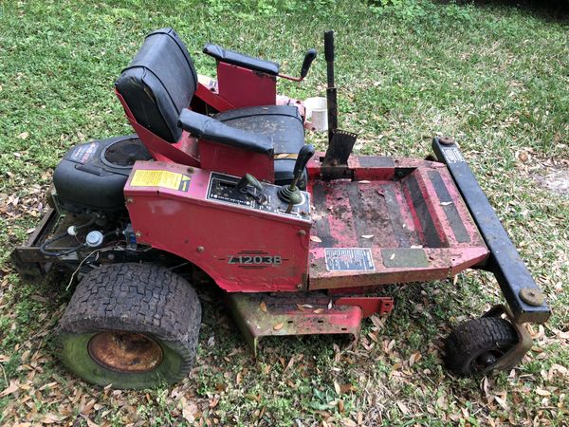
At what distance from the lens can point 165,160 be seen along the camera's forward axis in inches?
99.0

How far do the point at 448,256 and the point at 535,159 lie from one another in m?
2.60

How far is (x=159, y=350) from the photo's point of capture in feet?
8.38

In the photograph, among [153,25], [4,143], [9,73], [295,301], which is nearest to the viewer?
[295,301]

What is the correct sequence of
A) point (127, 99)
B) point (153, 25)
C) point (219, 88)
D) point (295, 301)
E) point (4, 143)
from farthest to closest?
point (153, 25)
point (4, 143)
point (219, 88)
point (295, 301)
point (127, 99)

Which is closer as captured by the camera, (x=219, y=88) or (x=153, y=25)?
(x=219, y=88)

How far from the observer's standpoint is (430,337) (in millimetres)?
3045

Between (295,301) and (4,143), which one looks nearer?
(295,301)

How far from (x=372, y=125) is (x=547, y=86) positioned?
2331 millimetres

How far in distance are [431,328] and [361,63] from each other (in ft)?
12.2

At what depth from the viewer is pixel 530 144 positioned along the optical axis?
4789mm

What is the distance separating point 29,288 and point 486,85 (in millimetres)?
5055

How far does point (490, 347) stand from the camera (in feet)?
8.75

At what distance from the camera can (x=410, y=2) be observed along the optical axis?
7.38 meters

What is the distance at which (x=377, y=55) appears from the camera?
19.9 ft

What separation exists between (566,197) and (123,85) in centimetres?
371

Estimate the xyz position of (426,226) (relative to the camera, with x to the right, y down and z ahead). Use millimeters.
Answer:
(879, 79, 3047)

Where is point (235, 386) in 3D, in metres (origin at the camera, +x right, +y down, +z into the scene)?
(-0.27, 0.95, 2.69)

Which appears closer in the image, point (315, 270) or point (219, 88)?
point (315, 270)

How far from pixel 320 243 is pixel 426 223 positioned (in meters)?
0.68

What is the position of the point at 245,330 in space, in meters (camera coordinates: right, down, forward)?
(-0.22, 0.65, 2.71)

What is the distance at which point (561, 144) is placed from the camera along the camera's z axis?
4836 millimetres

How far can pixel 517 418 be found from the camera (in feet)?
8.79
